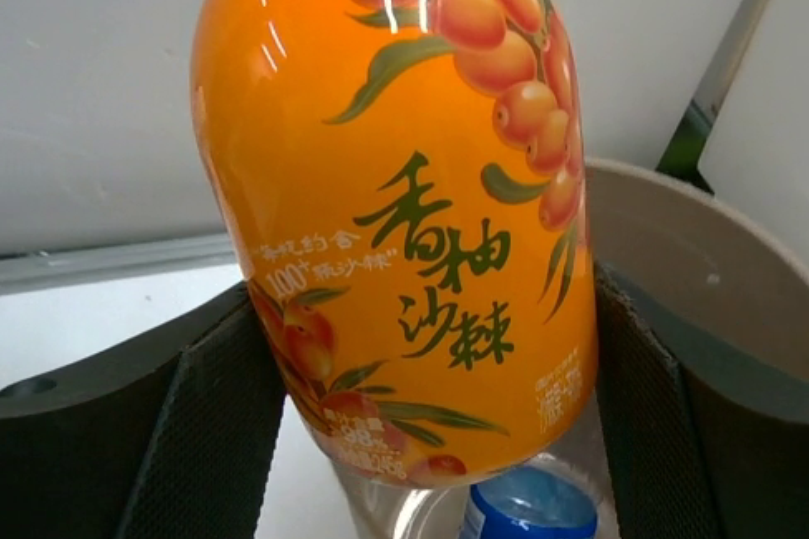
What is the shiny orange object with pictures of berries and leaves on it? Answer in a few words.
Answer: A drink bottle
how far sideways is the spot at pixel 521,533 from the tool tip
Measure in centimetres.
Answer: 2.9 cm to the right, more or less.
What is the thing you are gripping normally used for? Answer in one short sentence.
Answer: It is used to hold a drink.
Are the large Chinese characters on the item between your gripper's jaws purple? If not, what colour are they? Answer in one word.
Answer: Green
